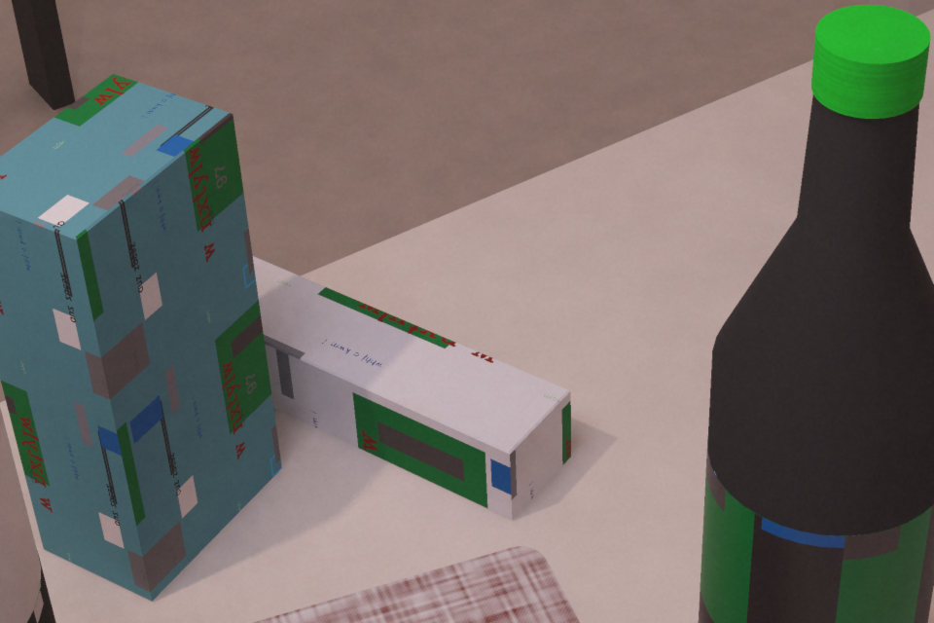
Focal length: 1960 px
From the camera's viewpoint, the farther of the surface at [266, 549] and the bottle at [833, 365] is the surface at [266, 549].
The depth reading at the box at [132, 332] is 709 mm.
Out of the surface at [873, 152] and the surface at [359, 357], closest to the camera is the surface at [873, 152].
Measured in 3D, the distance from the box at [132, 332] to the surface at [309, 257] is 1740 mm.
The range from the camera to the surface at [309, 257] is 2446 mm.
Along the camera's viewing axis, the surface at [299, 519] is 812 mm out.
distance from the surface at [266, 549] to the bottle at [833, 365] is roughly 316 mm
